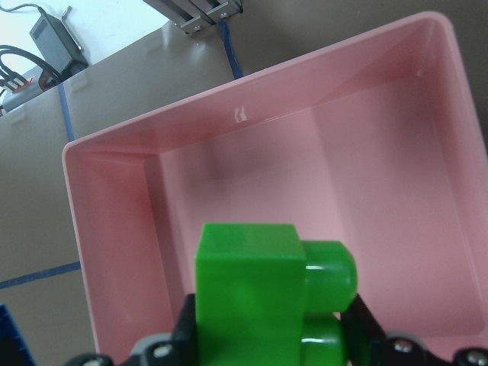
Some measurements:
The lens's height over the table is 33.4 centimeters.
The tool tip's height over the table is 18.3 centimeters.
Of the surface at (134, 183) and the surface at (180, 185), the surface at (180, 185) is lower.
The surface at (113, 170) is 4.9 centimeters above the table.
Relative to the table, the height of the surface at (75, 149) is 9.8 centimeters.
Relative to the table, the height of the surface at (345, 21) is 0.0 centimeters.
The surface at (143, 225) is 1.8 centimeters above the table.
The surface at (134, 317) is 5.5 centimeters above the table.
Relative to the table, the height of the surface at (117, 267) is 6.4 centimeters.
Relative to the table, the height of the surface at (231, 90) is 9.6 centimeters.
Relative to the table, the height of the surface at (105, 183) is 6.1 centimeters.
